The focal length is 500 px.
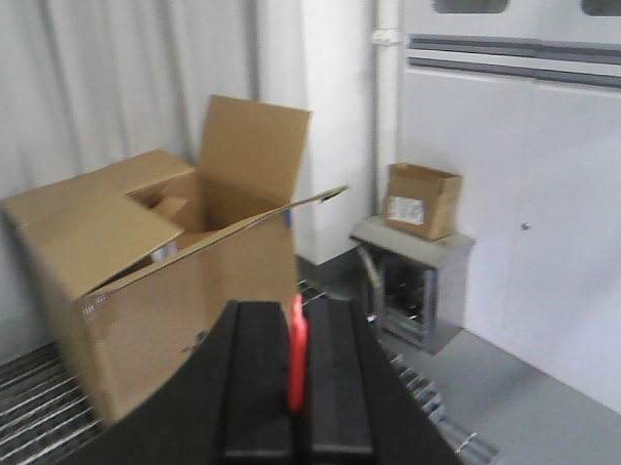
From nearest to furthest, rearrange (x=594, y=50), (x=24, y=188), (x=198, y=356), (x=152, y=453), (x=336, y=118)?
(x=152, y=453) → (x=198, y=356) → (x=594, y=50) → (x=24, y=188) → (x=336, y=118)

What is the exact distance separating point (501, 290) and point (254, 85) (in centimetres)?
101.9

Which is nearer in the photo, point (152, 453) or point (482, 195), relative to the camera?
point (152, 453)

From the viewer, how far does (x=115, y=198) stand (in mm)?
1217

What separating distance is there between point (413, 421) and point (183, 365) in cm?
3.8

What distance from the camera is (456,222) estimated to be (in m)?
1.648

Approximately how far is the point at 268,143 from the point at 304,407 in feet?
3.890

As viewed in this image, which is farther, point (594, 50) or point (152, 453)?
point (594, 50)

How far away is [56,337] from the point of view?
137.4 cm

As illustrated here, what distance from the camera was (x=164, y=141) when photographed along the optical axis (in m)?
1.589

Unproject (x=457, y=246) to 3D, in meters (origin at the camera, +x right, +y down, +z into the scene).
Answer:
(0.450, 0.041, 1.574)

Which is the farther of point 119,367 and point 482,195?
point 482,195

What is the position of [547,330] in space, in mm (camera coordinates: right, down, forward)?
(691, 284, 1527)

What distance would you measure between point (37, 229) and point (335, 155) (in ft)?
3.390

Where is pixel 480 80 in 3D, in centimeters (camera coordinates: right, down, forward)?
(46.9, -42.2, 140.4)

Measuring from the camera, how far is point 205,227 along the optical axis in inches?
60.73

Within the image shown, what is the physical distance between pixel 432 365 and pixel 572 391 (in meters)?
0.389

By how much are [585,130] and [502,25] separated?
337 millimetres

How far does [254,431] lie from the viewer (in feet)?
0.245

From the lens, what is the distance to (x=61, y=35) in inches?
51.08

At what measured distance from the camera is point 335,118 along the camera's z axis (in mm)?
1778

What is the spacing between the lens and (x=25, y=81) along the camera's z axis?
4.231 ft

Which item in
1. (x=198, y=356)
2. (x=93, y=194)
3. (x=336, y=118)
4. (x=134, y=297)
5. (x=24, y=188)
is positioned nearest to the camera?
(x=198, y=356)
